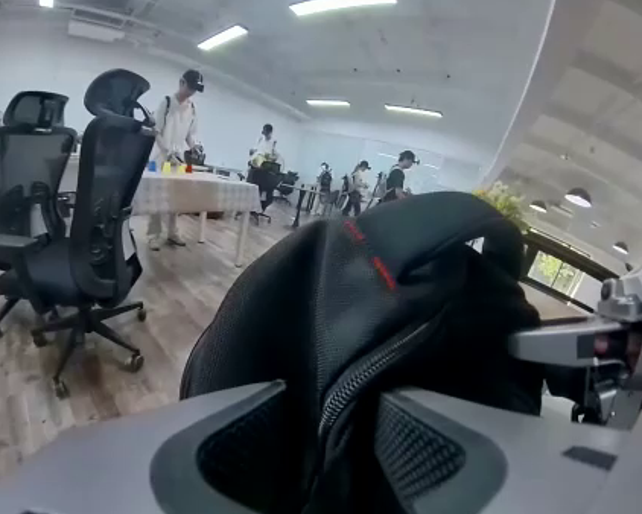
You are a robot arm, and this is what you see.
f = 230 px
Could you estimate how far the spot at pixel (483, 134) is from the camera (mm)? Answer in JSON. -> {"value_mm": 4314}
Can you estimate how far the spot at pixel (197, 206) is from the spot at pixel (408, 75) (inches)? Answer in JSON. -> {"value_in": 202.7}
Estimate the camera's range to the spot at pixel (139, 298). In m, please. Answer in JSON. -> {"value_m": 1.261}
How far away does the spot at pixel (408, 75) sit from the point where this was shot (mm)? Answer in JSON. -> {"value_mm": 4068}
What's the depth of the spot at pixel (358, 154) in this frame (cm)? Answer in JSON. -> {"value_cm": 580.2}
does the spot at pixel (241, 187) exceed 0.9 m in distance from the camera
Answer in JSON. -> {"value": true}
